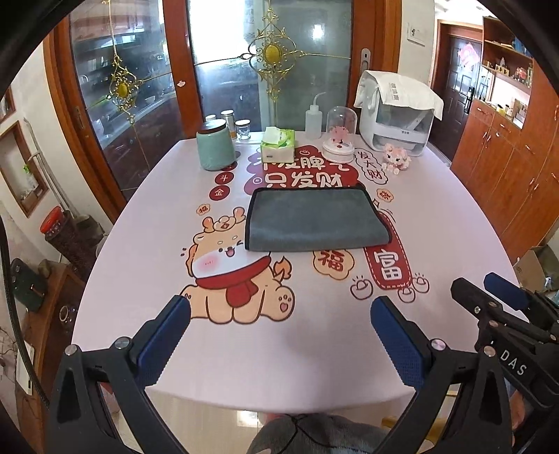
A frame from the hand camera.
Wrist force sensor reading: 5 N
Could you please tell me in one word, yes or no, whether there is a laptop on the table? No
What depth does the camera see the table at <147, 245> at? 43.7 cm
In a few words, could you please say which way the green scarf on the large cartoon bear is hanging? The bear's scarf is red, hanging down.
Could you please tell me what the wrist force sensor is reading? The wrist force sensor is reading 5 N.
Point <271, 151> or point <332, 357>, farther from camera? Point <271, 151>
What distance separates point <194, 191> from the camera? 55.6 cm
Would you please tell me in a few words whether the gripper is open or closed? It is open.
